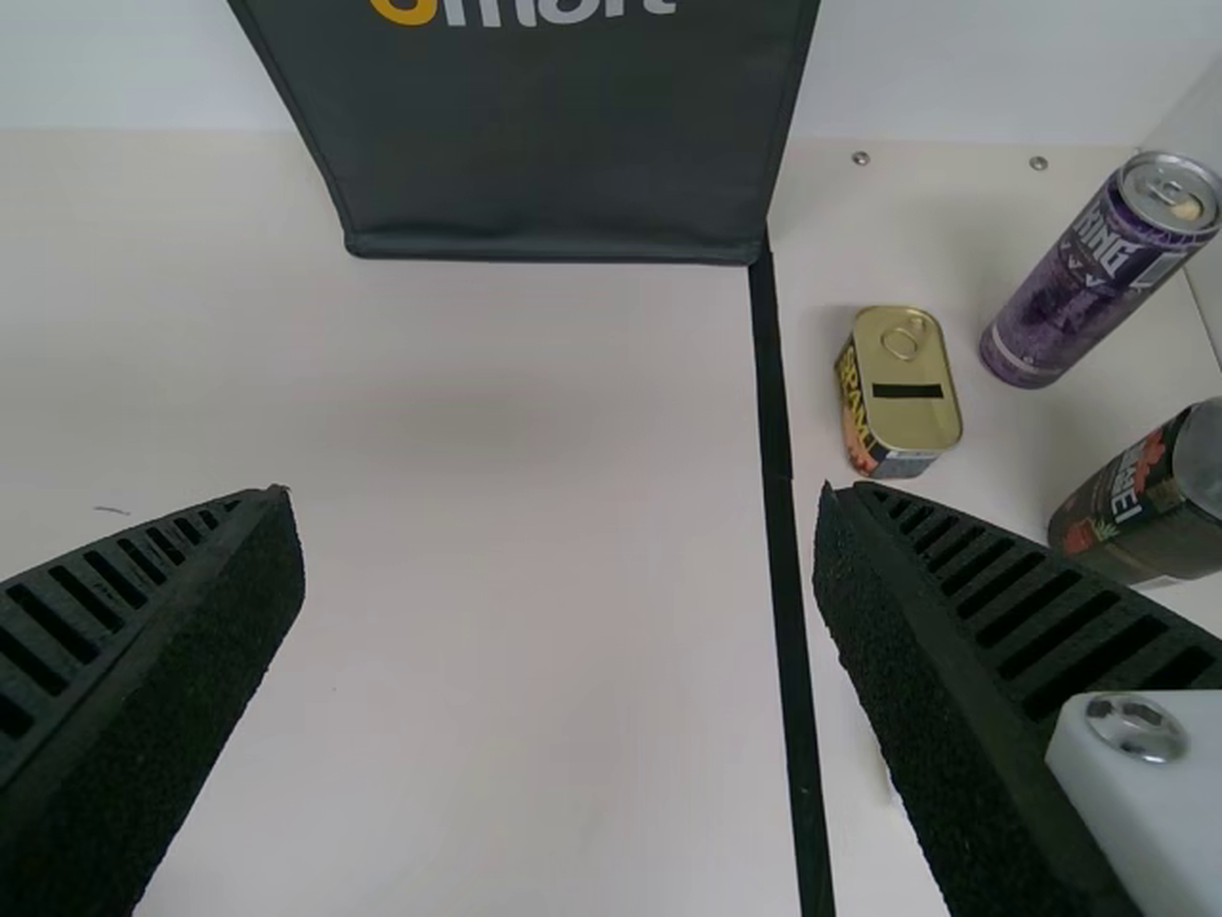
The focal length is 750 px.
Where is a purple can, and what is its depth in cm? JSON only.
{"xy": [1156, 211], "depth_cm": 37.2}
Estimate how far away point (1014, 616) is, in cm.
8.1
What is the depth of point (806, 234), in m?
0.56
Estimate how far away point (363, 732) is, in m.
0.41
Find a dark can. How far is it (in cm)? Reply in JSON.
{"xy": [1142, 524], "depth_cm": 37.2}
